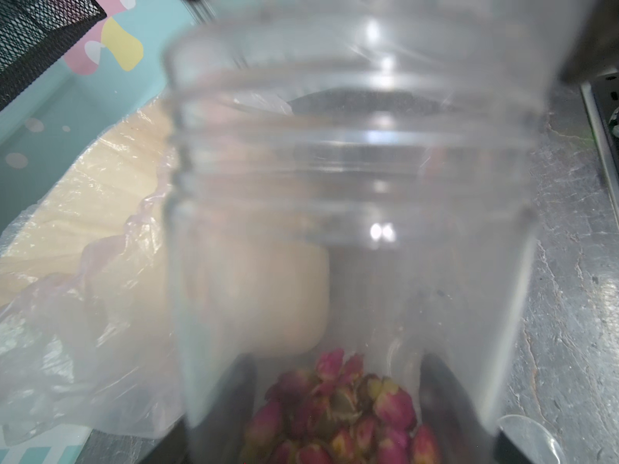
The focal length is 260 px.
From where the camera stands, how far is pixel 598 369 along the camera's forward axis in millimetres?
206

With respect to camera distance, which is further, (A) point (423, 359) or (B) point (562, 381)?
(B) point (562, 381)

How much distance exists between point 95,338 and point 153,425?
7.6 centimetres

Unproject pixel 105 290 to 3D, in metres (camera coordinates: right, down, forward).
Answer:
(-0.094, 0.025, 0.133)

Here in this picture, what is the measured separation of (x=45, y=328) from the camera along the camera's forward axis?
0.134 metres

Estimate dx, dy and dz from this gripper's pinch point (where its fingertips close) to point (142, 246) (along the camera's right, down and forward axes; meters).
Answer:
(-0.091, -0.041, 0.040)

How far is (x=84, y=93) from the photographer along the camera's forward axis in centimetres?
50.9

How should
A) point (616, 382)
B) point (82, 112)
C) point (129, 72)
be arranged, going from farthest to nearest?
point (129, 72) > point (82, 112) > point (616, 382)

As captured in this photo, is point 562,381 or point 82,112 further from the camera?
point 82,112

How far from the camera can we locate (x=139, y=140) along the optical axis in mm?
323

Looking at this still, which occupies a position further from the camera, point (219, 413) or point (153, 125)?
point (153, 125)

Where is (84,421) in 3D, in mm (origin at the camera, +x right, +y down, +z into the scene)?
(-115, 92, 150)

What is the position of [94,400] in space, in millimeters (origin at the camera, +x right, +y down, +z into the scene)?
(-105, 77, 142)

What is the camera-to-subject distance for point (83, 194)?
0.299 m

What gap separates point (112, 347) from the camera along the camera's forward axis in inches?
5.34

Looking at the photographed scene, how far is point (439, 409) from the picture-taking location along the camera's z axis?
2.98 inches

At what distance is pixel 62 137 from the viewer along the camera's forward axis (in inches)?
19.21

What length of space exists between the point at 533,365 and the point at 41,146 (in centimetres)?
73.3

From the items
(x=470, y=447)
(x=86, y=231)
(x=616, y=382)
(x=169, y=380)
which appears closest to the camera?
(x=470, y=447)

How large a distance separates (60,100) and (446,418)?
67.0cm

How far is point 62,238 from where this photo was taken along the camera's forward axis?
0.907ft

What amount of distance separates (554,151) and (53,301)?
0.496 metres

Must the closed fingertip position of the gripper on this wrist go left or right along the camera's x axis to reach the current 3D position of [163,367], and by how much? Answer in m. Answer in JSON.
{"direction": "left", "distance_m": 0.091}

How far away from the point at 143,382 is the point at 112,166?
26.4cm

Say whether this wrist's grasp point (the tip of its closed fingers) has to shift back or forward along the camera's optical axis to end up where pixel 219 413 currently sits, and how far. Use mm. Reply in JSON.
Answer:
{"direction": "back", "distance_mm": 24}

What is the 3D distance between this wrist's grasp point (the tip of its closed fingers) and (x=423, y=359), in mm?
89

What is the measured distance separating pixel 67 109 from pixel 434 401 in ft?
2.173
